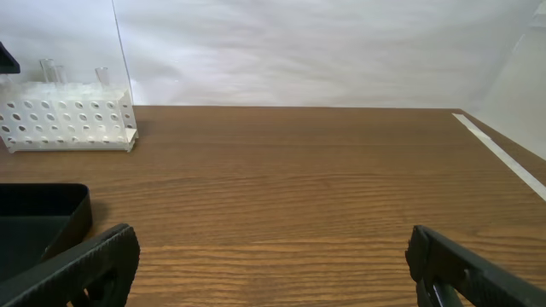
Prompt: Given the spot at pixel x=355, y=35 and the spot at pixel x=43, y=205, return the one farther from the camera. Format: JSON
Response: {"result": "spot at pixel x=355, y=35"}

Prompt: what depth is the spot at pixel x=197, y=293 at
[m] Format: JSON
Response: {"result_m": 0.256}

Prompt: How far back from the lens is the spot at pixel x=395, y=222? [m] Format: JSON
Response: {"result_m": 0.350}

Prompt: Need to know how much deeper the spot at pixel x=435, y=78 is than the spot at pixel x=202, y=223. [m] Format: JSON
Response: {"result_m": 0.308}

Prompt: The spot at pixel x=241, y=73: more than 1m from the lens or not? Format: JSON
Response: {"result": false}

Prompt: Estimate, in the real 3D scene, the distance from the spot at pixel x=395, y=222 to the spot at pixel x=43, y=205. [m] Format: JSON
Response: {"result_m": 0.419}

